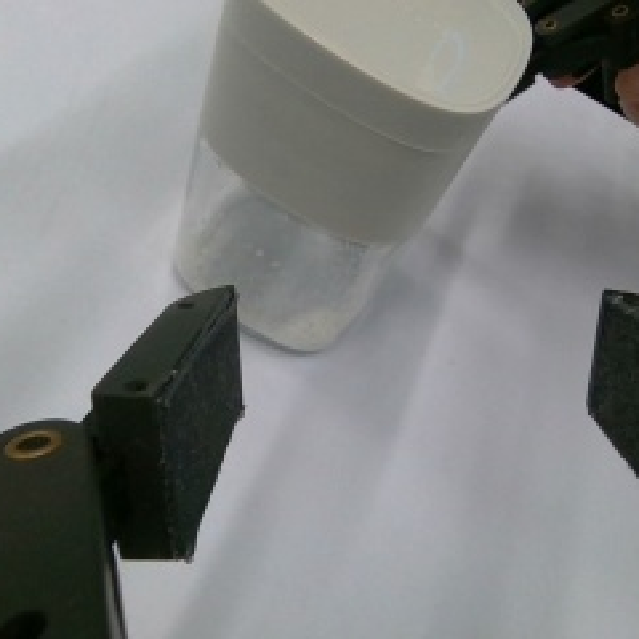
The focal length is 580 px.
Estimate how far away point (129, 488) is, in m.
0.074
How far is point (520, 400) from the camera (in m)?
0.242
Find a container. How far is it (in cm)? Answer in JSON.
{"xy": [360, 86], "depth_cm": 12.6}
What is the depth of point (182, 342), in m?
0.085
